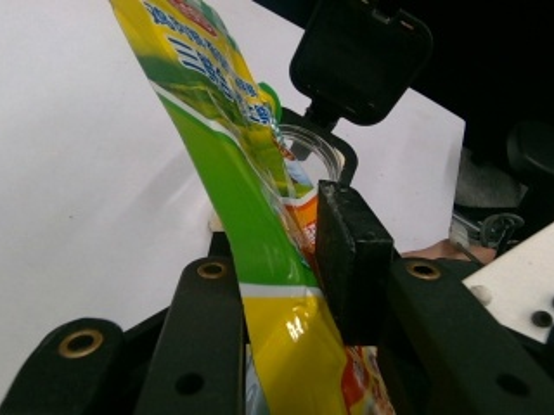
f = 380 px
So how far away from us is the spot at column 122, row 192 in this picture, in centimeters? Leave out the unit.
27.1
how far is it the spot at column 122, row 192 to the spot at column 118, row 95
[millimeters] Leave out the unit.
103
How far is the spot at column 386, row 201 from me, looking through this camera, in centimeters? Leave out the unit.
36.2
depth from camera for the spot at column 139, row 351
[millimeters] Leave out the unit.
67
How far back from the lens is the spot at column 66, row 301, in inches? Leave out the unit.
8.6
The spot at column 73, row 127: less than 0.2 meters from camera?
no
